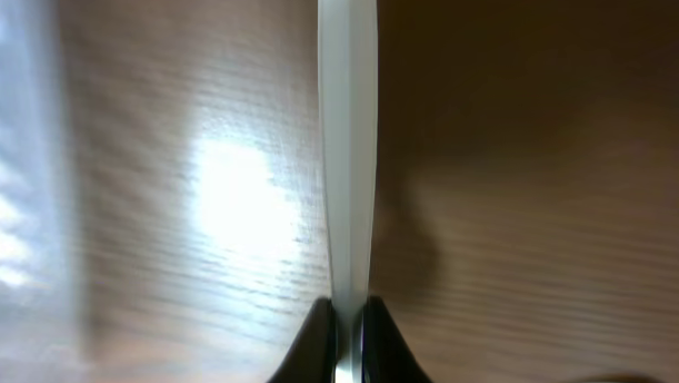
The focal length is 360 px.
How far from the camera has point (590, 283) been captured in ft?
0.482

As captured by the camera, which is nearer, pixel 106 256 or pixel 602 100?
pixel 602 100

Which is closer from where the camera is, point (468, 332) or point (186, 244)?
point (186, 244)

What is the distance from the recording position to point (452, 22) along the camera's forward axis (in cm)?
10.3

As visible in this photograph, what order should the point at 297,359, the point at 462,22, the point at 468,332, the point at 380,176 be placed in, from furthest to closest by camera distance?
1. the point at 468,332
2. the point at 380,176
3. the point at 462,22
4. the point at 297,359

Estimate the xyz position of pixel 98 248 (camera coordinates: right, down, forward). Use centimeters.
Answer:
(-9.5, 2.3, 14.1)

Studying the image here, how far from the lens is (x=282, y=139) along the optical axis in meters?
0.120

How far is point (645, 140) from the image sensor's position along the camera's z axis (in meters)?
0.119

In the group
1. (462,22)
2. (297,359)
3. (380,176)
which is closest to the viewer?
(297,359)

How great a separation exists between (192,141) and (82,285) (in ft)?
0.281

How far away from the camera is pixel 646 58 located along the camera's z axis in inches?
4.20

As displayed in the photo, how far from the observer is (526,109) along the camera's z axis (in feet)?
0.375

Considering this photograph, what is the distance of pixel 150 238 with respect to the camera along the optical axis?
139 millimetres

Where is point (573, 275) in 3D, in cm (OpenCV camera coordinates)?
(9.6, 3.4, 14.5)

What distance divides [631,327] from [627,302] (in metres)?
0.017

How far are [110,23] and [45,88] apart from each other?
3.2 centimetres

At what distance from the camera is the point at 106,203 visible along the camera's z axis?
0.431 ft

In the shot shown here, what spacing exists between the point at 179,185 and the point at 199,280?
0.043 meters

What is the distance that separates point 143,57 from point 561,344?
0.668ft

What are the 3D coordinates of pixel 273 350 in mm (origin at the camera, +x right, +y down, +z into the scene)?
(-30, 74, 167)

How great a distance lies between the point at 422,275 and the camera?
0.478 feet

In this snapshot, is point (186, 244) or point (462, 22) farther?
point (186, 244)

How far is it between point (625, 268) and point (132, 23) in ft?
0.644
